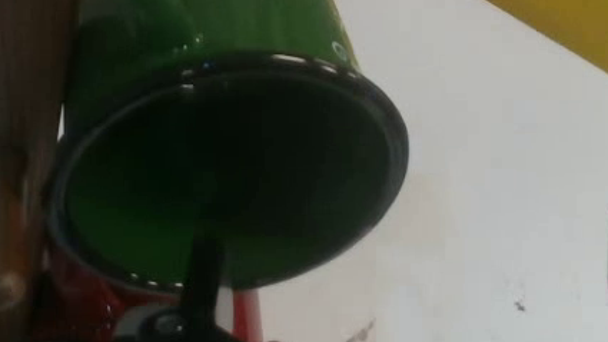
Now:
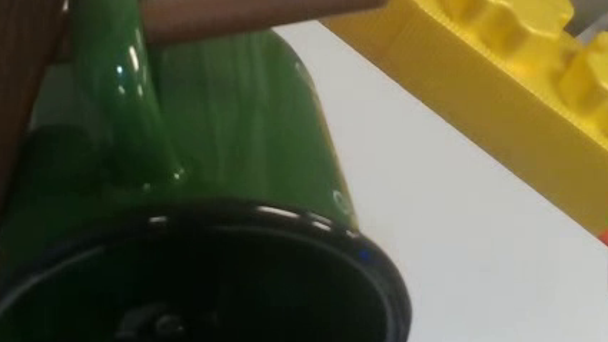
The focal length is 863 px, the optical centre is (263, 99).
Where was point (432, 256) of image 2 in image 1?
[474, 123]
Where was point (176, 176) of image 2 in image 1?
[197, 40]
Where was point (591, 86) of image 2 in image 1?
out of view
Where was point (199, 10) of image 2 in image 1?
out of view
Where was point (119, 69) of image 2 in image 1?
out of view
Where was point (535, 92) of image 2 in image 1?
out of view
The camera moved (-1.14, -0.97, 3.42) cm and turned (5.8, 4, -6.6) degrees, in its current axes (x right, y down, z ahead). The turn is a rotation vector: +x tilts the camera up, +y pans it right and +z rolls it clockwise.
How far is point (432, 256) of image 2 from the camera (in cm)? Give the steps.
Same point in image 1: (474, 123)
Lens distortion: small
With the camera's turn undone = (474, 123) rotated by (-5.8, -4, 6.6) degrees = (404, 230)
Disparity in x = 404 − 432 = -28 px
Pixels from centre = 404 − 263 = 141 px
Depth = (focal length × move right − pixels from centre × move ahead) ÷ disparity = (863 × (-1.14) − 141 × 3.42) ÷ (-28) = (-983.82 − 482.22) ÷ (-28) = -1466.04 ÷ (-28) = 52.4 cm
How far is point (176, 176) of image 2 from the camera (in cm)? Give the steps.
Same point in image 1: (197, 40)
Lens distortion: small
With the camera's turn undone = (197, 40) rotated by (-5.8, -4, 6.6) degrees = (139, 116)
Disparity in y = 116 − 176 = -60 px
Pixels from centre = 116 − 99 = 17 px
Depth = (focal length × move down − pixels from centre × move ahead) ÷ disparity = (863 × (-0.97) − 17 × 3.42) ÷ (-60) = (-837.11 − 58.14) ÷ (-60) = -895.25 ÷ (-60) = 14.9 cm
